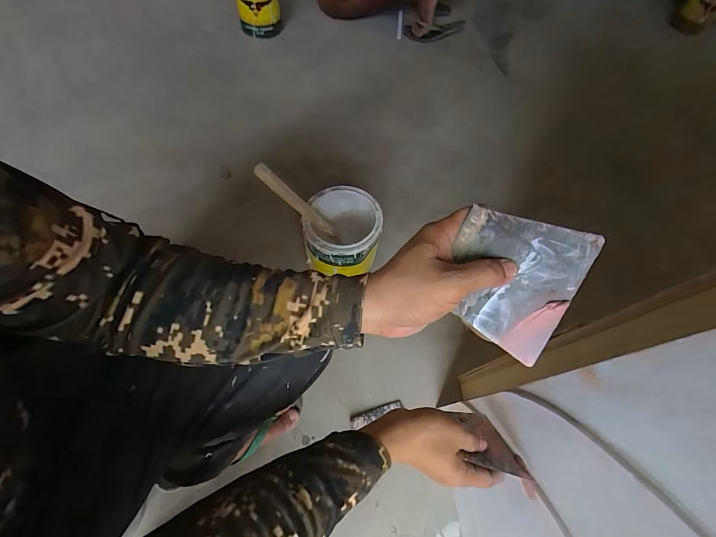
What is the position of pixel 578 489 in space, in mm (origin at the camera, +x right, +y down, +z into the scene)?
(217, 217, 314)

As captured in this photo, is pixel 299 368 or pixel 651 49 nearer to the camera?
pixel 299 368

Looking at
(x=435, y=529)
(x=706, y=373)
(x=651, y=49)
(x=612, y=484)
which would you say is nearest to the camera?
(x=706, y=373)

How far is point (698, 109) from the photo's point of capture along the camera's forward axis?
1.136m

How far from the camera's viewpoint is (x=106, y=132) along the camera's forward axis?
3.037 feet

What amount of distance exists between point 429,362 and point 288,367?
1.555ft

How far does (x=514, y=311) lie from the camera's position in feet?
0.846

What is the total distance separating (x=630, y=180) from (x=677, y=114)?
344 mm

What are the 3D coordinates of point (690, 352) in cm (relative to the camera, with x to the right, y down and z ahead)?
(22.3, 5.6, 21.4)

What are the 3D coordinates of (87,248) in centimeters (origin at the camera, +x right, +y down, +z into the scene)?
(-20.6, -1.5, 24.4)

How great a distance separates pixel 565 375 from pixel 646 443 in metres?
0.082

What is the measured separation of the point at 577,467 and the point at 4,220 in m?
0.504

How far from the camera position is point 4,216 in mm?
201

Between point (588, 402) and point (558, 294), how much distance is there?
0.134 metres

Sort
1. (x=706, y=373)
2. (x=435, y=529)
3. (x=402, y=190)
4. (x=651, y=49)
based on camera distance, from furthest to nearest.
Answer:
1. (x=651, y=49)
2. (x=402, y=190)
3. (x=435, y=529)
4. (x=706, y=373)

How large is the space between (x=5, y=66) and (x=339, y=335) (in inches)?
51.85

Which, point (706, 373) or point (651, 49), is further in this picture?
point (651, 49)

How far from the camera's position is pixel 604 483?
28.1cm

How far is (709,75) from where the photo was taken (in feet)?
3.853

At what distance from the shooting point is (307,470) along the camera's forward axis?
0.311 meters

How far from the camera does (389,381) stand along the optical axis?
71.3 cm

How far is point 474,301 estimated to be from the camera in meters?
0.262
